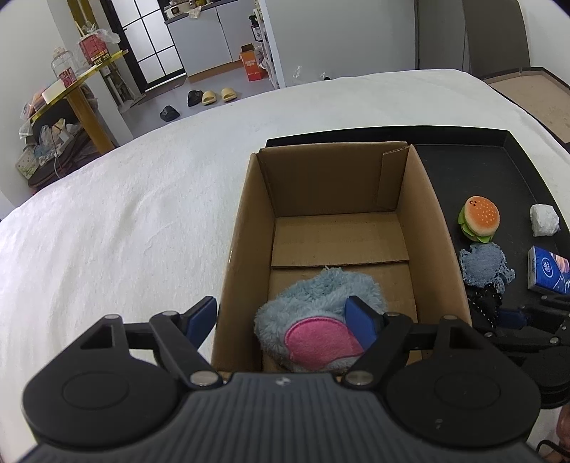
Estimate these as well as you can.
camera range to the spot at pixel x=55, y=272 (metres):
0.374
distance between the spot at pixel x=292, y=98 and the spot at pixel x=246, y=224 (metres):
0.456
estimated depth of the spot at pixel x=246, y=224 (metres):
0.206
